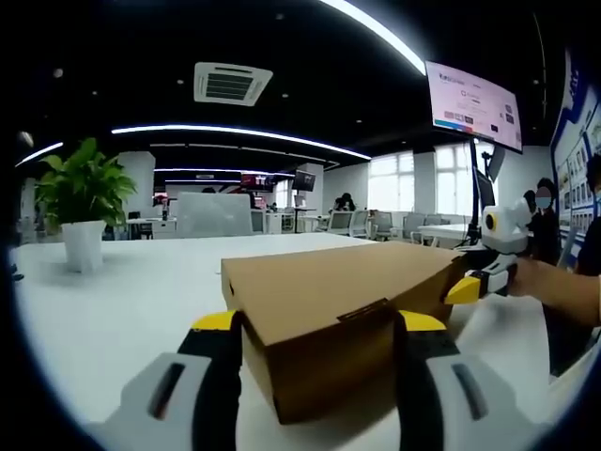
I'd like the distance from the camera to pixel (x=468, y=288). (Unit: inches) Estimated at 6.3 in.
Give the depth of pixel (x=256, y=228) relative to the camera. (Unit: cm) It's roughly 243.5 cm from the lens.
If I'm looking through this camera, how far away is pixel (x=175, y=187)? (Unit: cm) Somewhere near 481.9 cm.
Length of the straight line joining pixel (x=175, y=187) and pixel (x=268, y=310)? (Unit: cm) They're about 645.1 cm apart.
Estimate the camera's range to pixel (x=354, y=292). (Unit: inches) It's about 4.9 in away.
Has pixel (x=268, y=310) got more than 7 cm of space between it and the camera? Yes.
